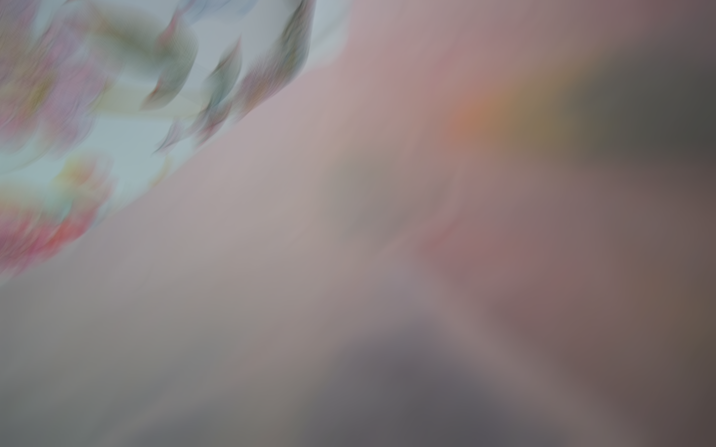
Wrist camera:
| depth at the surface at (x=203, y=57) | 32 centimeters |
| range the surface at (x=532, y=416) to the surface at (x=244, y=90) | 43 centimeters |
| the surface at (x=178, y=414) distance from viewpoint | 7 centimeters |
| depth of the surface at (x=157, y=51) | 30 centimeters |
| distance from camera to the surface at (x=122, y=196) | 37 centimeters |
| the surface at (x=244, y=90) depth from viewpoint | 37 centimeters |
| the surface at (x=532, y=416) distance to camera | 7 centimeters |
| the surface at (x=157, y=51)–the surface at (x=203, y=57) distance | 5 centimeters |
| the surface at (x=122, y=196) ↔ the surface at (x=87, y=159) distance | 6 centimeters |
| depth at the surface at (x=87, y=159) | 32 centimeters |
